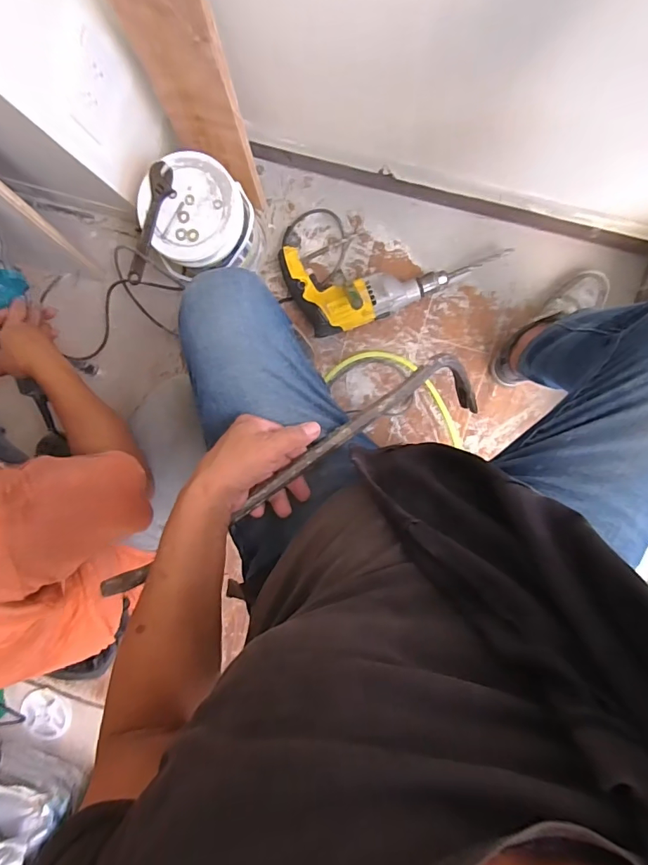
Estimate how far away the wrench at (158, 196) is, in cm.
77.3
